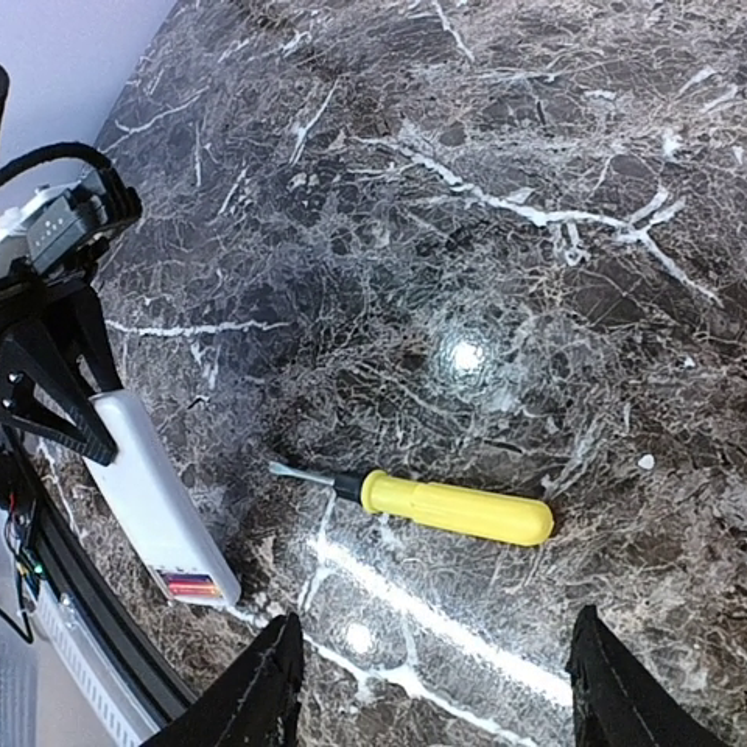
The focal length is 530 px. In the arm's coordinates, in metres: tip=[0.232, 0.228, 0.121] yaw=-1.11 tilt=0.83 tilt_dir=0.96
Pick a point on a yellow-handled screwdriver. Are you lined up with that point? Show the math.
Yellow-handled screwdriver: pixel (483, 514)
Going straight down, the gripper lands at: (575, 575)
Offset right in the image ~ -0.032 m
Offset up in the image ~ 0.025 m
Image right, in the arm's axes = (cos(yaw), sin(yaw)) = (cos(-1.11), sin(-1.11)) = (0.445, -0.896)
Image up, in the arm's axes = (-sin(yaw), cos(yaw)) = (0.896, 0.445)
Move = offset right * image right + offset up * image up = -0.032 * (0.445, -0.896) + 0.025 * (0.896, 0.445) = (0.008, 0.040) m
Goal = tip + move = (0.232, 0.228) + (0.008, 0.040) = (0.240, 0.268) m
Distance to move = sqrt(0.008**2 + 0.040**2) = 0.041 m
Lined up (within 0.02 m)? 0.041 >= 0.02, so no
